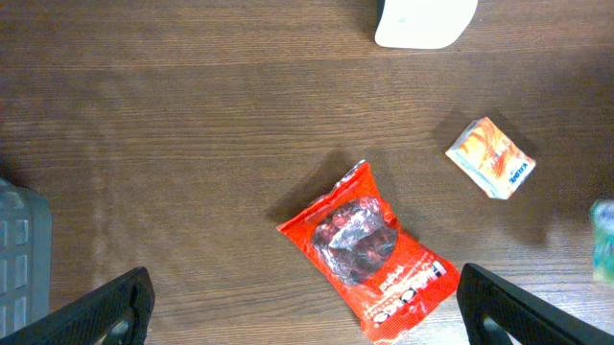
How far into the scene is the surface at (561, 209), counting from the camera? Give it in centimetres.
35.2 cm
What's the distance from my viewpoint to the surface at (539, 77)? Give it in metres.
0.364 m
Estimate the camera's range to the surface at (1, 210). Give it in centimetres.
26.0 cm
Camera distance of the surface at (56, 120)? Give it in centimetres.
33.5 cm
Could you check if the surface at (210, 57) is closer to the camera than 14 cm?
No
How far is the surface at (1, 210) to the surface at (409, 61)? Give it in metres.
0.419 m
